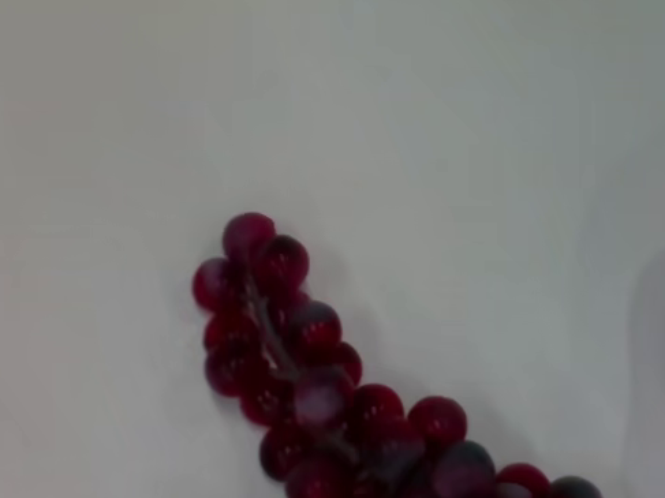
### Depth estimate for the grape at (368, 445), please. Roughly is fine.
approx. 22 cm

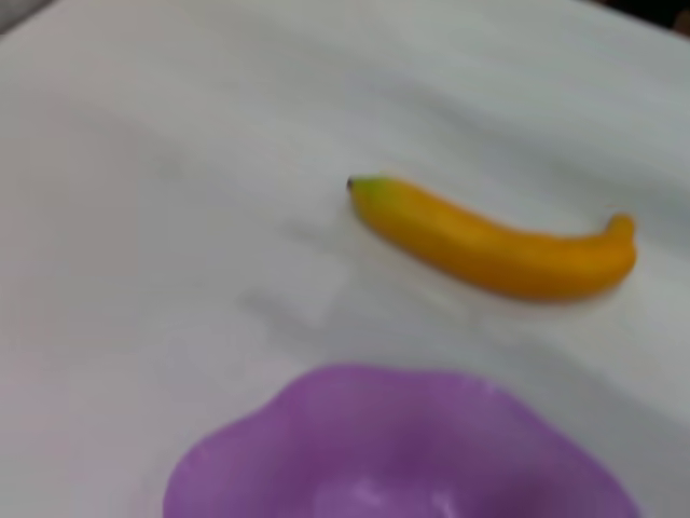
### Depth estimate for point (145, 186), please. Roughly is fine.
approx. 43 cm

